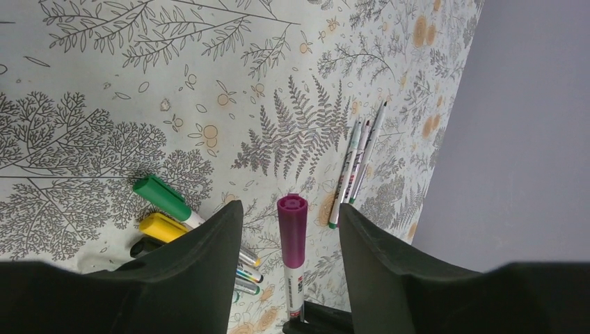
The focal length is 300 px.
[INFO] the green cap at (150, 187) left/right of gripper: left
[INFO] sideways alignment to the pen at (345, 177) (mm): 59 to the right
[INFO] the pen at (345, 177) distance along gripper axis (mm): 138
